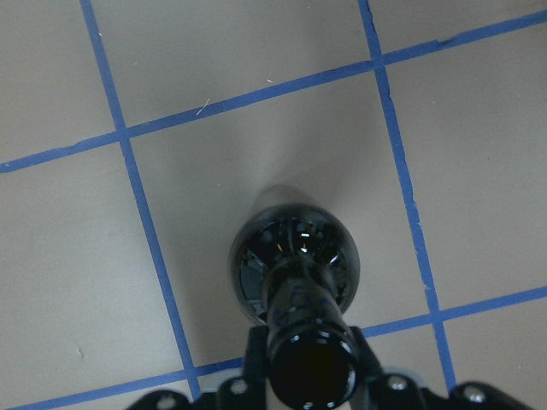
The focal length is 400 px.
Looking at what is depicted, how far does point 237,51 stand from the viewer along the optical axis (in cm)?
35.4

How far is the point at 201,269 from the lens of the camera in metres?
0.376

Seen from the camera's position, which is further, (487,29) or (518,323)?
(518,323)

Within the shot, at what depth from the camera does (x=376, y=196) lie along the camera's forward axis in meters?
0.359

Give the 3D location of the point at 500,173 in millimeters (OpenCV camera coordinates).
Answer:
(198, -25, 351)

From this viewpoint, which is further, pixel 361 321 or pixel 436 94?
pixel 361 321

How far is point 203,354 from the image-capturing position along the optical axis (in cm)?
38.4

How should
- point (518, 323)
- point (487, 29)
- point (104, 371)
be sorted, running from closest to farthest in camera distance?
point (487, 29) < point (518, 323) < point (104, 371)

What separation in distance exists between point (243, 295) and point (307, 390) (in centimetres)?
8.4

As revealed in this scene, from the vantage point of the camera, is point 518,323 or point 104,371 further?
point 104,371

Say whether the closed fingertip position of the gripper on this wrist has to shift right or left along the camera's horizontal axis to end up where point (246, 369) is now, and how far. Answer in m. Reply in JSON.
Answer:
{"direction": "left", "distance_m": 0.021}

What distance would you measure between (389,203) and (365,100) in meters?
0.095

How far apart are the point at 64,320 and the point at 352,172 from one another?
0.315 m

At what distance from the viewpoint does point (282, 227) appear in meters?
0.194

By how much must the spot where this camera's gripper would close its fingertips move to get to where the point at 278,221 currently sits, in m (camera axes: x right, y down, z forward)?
(-0.011, -0.050, 0.038)

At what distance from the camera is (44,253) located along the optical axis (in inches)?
15.10

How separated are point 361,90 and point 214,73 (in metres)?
0.134

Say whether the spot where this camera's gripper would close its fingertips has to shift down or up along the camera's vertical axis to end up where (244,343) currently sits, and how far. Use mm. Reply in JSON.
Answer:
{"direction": "down", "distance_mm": 77}

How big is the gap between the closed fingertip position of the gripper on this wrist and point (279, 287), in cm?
2.7

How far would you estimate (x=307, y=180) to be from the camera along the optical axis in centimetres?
36.2

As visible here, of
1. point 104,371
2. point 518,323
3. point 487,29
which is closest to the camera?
point 487,29

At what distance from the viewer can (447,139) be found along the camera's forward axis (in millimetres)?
351

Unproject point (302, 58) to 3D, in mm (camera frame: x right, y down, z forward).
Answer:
(21, -128, 351)

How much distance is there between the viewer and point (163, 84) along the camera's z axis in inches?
14.19

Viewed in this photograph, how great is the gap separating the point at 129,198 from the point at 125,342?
0.142m

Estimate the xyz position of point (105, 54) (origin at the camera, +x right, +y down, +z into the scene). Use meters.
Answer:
(-0.158, -0.136, 0.361)

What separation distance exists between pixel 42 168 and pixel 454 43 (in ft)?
1.291
